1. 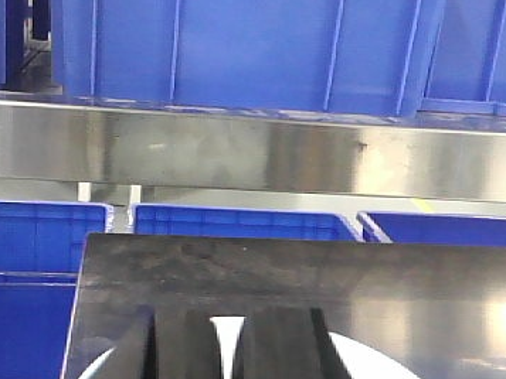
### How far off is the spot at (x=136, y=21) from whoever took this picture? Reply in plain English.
0.583 metres from the camera.

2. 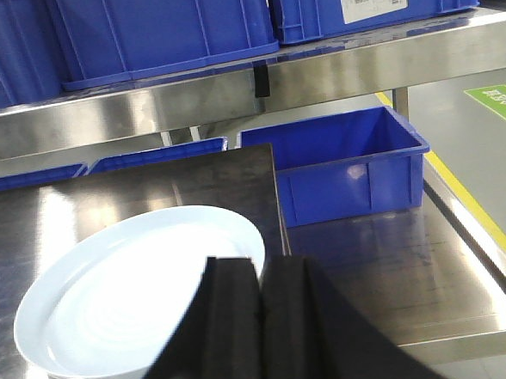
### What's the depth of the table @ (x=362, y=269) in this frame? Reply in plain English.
About 0.944 metres from the camera.

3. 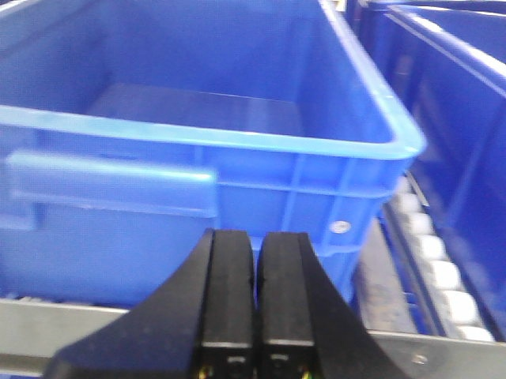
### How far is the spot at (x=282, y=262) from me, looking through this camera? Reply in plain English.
Estimated at 0.106 metres.

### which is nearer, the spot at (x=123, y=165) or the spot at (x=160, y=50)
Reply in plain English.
The spot at (x=123, y=165) is nearer the lens.

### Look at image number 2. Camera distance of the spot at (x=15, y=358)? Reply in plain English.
It's roughly 0.313 metres from the lens.

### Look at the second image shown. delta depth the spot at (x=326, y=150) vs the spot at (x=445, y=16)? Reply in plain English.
The spot at (x=326, y=150) is 0.484 metres farther back.

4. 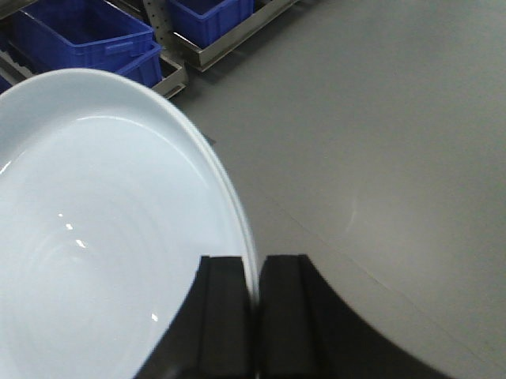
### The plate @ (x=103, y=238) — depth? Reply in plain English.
The plate @ (x=103, y=238) sits about 0.161 metres away.

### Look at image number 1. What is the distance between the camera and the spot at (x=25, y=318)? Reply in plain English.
That's 1.005 metres.

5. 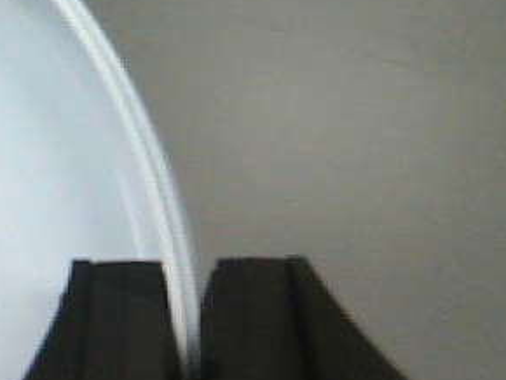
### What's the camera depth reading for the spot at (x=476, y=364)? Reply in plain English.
I'd say 1.240 metres.

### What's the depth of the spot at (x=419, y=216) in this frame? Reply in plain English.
About 1.331 metres.

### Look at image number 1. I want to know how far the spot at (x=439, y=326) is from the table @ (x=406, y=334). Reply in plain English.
Looks like 0.031 metres.

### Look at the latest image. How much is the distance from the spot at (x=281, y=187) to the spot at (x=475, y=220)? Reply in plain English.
About 0.287 metres apart.

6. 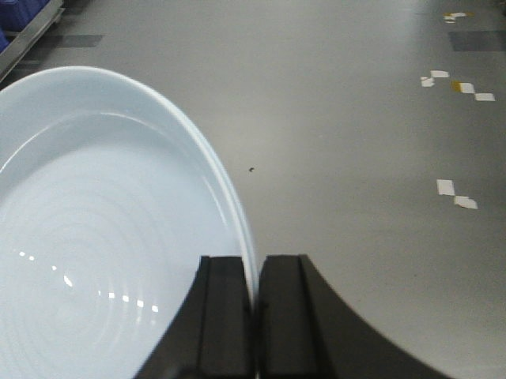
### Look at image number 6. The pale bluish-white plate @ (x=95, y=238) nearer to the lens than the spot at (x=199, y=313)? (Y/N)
N

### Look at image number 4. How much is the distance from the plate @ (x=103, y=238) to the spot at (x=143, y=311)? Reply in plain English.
They're about 0.034 metres apart.

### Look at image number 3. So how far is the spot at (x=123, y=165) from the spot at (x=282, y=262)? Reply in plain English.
0.131 metres

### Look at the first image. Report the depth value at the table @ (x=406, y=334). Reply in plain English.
The depth is 0.469 metres.

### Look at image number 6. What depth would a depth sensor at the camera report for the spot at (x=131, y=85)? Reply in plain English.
Around 0.137 metres.

